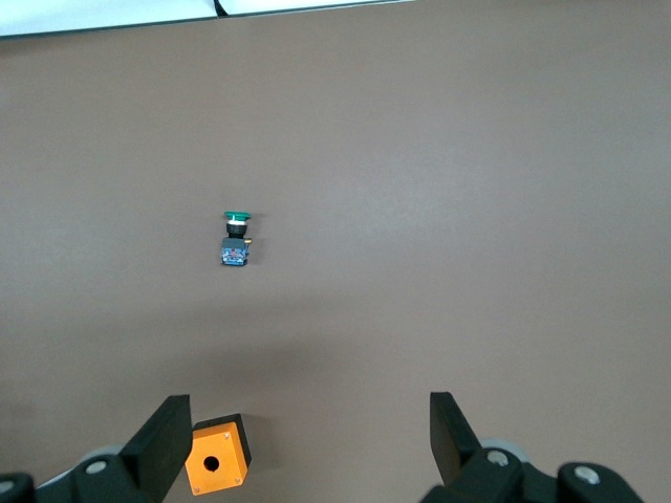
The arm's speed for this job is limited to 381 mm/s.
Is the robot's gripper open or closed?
Open

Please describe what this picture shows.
A pair of black gripper fingers reaches over a plain greyish-beige surface on which lie a small blue and black component with a green top and an orange block with a dark hole.

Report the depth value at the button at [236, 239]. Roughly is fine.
0.59 m

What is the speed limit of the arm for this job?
381 mm/s

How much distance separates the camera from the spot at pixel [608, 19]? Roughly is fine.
0.60 m

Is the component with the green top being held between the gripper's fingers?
No, it is not.

